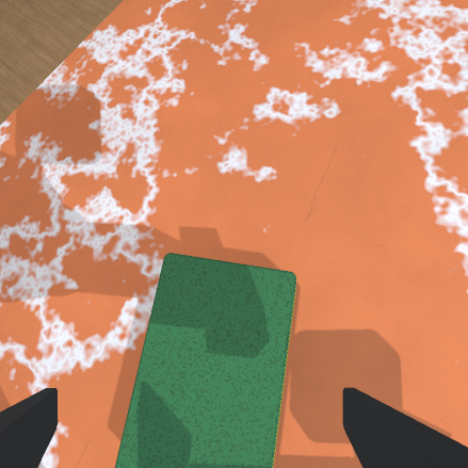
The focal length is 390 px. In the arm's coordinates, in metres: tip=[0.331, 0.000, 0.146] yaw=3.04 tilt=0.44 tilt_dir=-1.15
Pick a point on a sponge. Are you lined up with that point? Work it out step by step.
Sponge: at (211, 367)
Going straight down, the gripper lands at: (231, 389)
Offset right in the picture ~ -0.009 m
Offset up in the picture ~ 0.009 m
Picture right, in the arm's axes = (cos(yaw), sin(yaw)) = (cos(3.04), sin(3.04)) = (-0.995, 0.101)
Picture up, in the arm's axes = (-sin(yaw), cos(yaw)) = (-0.101, -0.995)
Move = offset right * picture right + offset up * picture up = -0.009 * (-0.995, 0.101) + 0.009 * (-0.101, -0.995) = (0.008, -0.010) m
Target = tip + move = (0.331, 0.000) + (0.008, -0.010) = (0.339, -0.010) m
Distance to move = sqrt(0.008**2 + (-0.010)**2) = 0.013 m
Lined up (within 0.02 m)? 0.013 < 0.02, so yes
